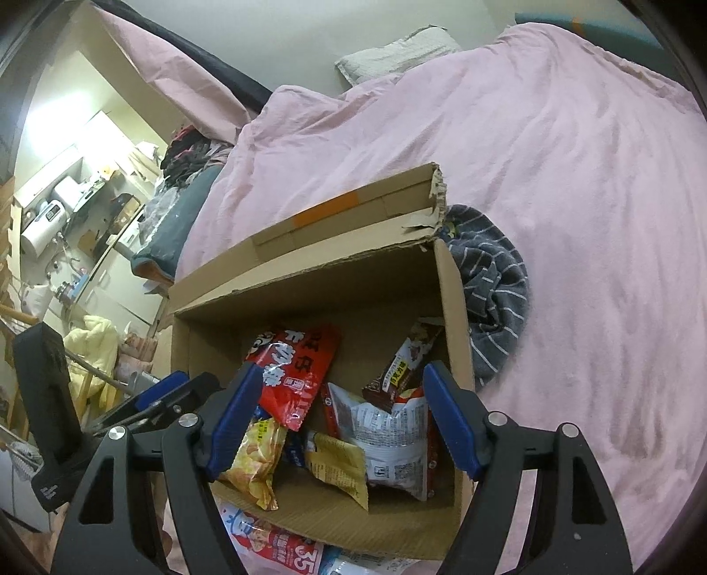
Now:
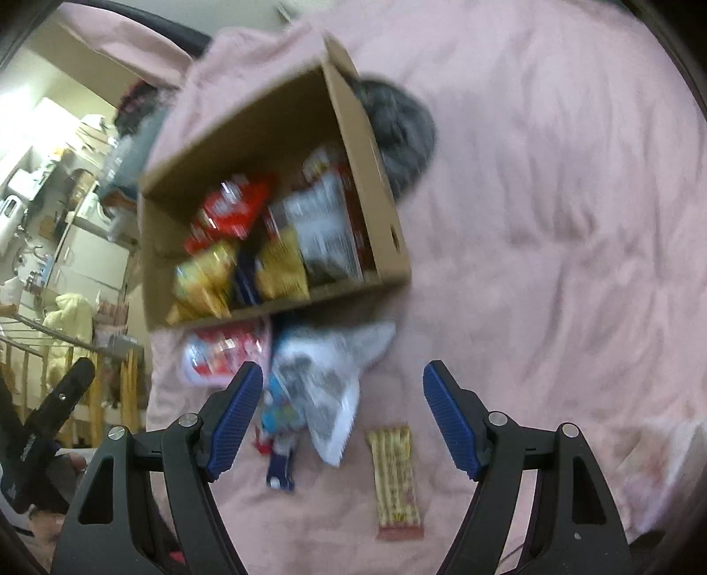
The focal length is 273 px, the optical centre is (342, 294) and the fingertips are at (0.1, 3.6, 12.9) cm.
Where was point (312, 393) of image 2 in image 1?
out of view
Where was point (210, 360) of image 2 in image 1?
[253, 539]
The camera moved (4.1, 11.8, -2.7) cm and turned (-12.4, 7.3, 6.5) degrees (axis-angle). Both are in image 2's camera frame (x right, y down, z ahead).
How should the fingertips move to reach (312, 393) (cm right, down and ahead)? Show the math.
Same point in image 1: out of view, so can't triangulate
Depth by eye ≈ 16.7 cm
Right of the camera ≈ -1.9 cm
Down from the camera ≈ 6.4 cm
From the fingertips = (right, down, depth) − fingertips = (-1.9, 6.4, 16.7) − (0.1, 3.6, 12.9) = (-2.0, 2.8, 3.8) cm
Between the fingers? no
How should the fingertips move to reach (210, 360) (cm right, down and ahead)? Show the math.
Same point in image 1: (253, 539)
Lens distortion: too large to triangulate
Depth by eye ≈ 20.4 cm
Right of the camera ≈ -11.0 cm
Down from the camera ≈ 5.5 cm
From the fingertips = (right, down, depth) − fingertips = (-11.0, 5.5, 20.4) − (0.1, 3.6, 12.9) = (-11.1, 1.9, 7.5) cm
Between the fingers? no
